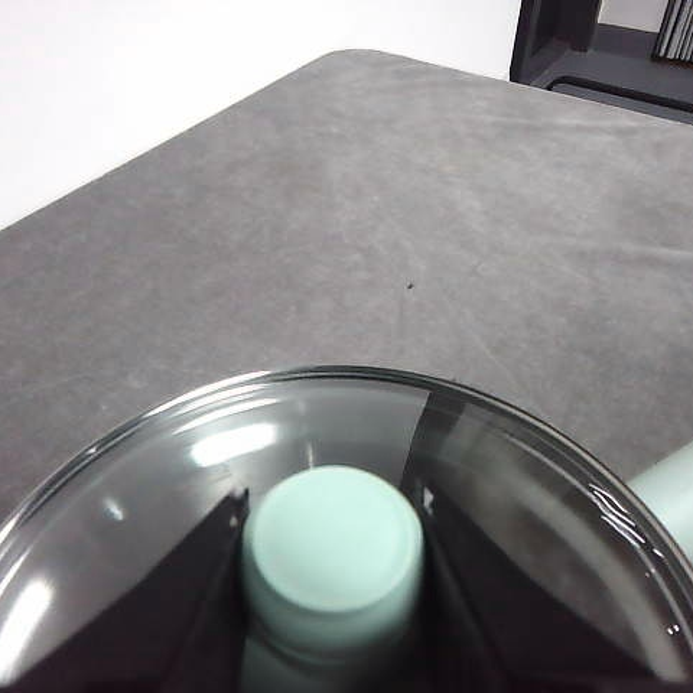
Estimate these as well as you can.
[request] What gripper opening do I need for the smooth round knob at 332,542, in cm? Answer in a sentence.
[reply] Width-wise, the smooth round knob at 332,542 comes in at 2.8 centimetres.
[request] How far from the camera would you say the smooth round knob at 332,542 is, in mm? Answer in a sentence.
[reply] Looking through the camera, the smooth round knob at 332,542 is about 104 millimetres away.
